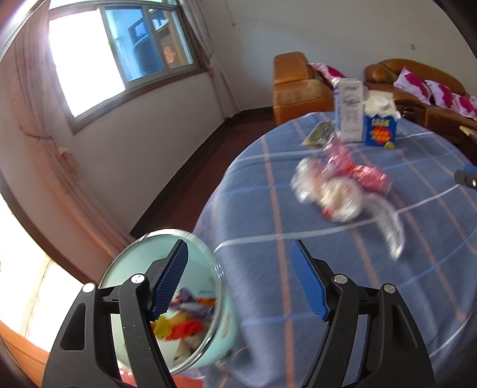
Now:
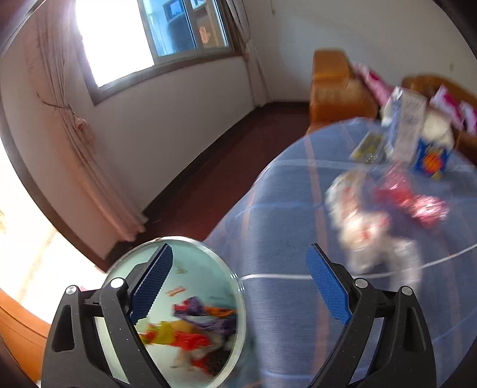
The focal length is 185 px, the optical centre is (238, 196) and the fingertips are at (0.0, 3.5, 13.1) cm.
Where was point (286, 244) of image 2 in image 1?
[246, 216]
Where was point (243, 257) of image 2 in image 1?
[215, 234]
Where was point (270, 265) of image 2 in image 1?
[235, 233]
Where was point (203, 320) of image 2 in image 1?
[194, 306]
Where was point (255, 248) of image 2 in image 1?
[222, 224]
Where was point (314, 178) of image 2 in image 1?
[268, 166]
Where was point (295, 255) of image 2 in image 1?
[254, 223]
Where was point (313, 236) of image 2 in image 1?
[268, 208]
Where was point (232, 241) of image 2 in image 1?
[207, 231]
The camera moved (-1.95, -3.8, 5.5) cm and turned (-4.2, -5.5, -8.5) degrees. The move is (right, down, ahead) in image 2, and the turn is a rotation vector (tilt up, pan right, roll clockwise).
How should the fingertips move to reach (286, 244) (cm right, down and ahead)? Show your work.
Same point in image 1: (246, 216)
Lens distortion: small
With the camera's turn undone = (246, 216) rotated by (4.2, 5.5, 8.5) degrees = (262, 205)
Disparity in y = 205 - 244 = -39 px
Pixels from centre = 205 - 196 = 9 px
Depth = (focal length * move down - pixels from centre * move ahead) / disparity = (185 * (-3.8) - 9 * 5.5) / (-39) = (-703 - 49.5) / (-39) = -752.5 / (-39) = 19.3 cm
Right of the camera: about 5.2 cm
Down from the camera: about 5.3 cm
Offset = (right, down, depth) - fingertips = (5.2, 5.3, 19.3) - (0.0, 3.5, 13.1) = (5.2, 1.8, 6.2) cm
Between the fingers? no
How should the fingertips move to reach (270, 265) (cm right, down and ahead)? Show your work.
Same point in image 1: (235, 233)
Lens distortion: too large to triangulate
Depth: about 16.9 cm
Right of the camera: about 3.1 cm
Down from the camera: about 6.8 cm
Offset = (right, down, depth) - fingertips = (3.1, 6.8, 16.9) - (0.0, 3.5, 13.1) = (3.1, 3.3, 3.8) cm
Between the fingers? no
